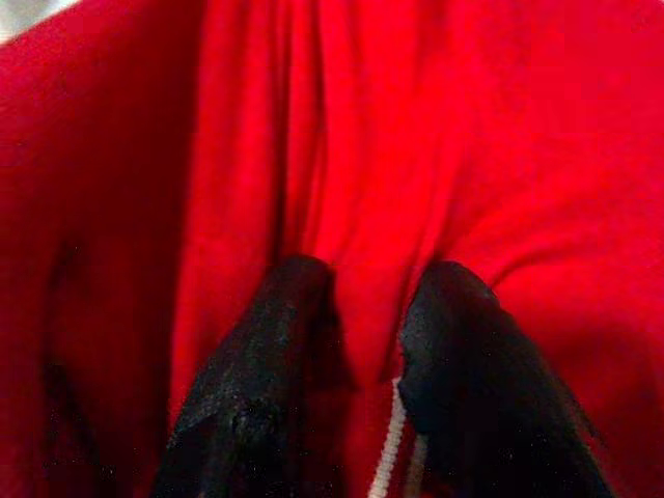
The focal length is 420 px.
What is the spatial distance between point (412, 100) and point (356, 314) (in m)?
0.053

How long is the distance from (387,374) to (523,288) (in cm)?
3.8

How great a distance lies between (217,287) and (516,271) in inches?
2.79

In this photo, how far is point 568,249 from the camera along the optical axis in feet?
0.316

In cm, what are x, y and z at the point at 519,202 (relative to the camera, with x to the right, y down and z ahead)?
(4.3, -1.0, 9.3)

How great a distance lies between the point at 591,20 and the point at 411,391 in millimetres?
91

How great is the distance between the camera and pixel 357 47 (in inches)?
4.11

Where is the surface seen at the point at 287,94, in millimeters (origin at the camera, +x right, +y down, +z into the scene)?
(-11, -38, 103)

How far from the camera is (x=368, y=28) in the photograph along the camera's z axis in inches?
4.02

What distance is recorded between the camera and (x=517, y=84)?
0.096 metres

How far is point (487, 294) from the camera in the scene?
86mm

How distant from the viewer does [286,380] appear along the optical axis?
0.198ft

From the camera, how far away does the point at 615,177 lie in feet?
0.319

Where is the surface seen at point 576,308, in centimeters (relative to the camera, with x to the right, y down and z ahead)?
(5.7, 1.4, 9.5)

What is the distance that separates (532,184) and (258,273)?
0.217 ft

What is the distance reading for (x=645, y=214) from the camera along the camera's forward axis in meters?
0.085

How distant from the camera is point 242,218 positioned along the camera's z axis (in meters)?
0.098

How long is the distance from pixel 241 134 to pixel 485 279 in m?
0.066
